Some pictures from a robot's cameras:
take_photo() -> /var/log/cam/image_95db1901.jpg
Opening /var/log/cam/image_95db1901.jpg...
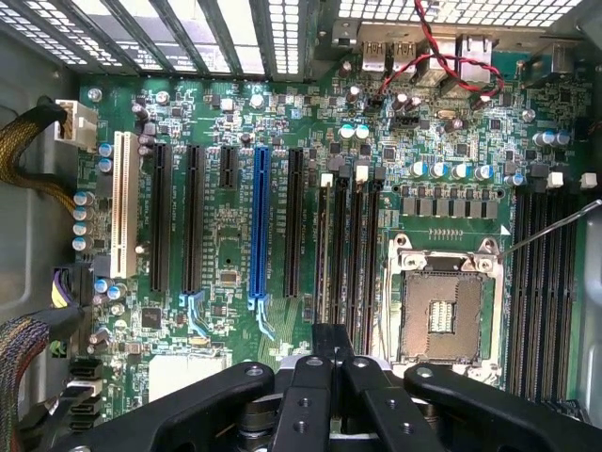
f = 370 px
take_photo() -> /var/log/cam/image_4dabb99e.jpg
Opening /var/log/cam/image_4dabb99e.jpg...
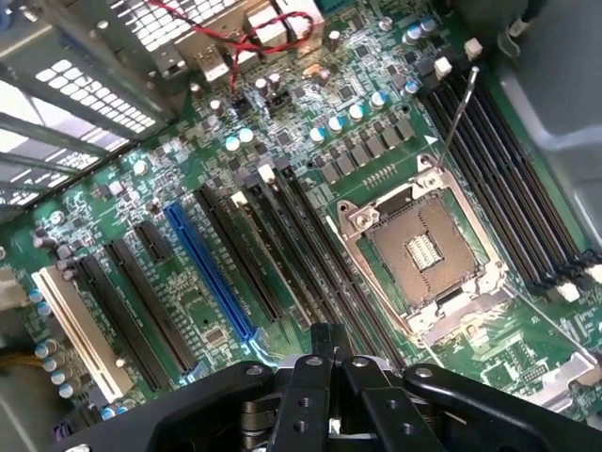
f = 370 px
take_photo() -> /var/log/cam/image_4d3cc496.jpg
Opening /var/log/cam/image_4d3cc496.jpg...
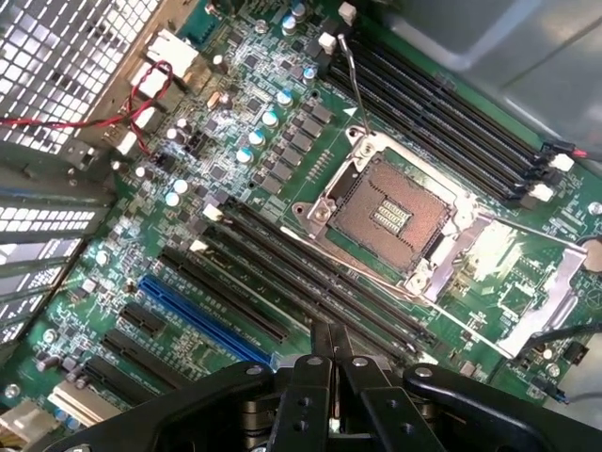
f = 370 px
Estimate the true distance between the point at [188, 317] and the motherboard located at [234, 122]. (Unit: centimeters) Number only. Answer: 11.9
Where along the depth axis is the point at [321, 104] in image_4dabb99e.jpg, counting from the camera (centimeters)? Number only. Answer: 22.2
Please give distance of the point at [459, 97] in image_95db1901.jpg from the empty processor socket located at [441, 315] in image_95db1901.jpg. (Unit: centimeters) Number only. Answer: 13.8
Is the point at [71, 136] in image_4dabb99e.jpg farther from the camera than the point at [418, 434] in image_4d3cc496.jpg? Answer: Yes.
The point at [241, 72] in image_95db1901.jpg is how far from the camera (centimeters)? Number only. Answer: 22.2
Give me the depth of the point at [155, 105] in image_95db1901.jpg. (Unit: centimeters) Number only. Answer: 22.9
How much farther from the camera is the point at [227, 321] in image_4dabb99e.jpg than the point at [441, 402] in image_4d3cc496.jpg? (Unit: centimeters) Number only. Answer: 12.9
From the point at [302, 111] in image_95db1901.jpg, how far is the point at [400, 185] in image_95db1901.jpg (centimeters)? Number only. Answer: 7.6
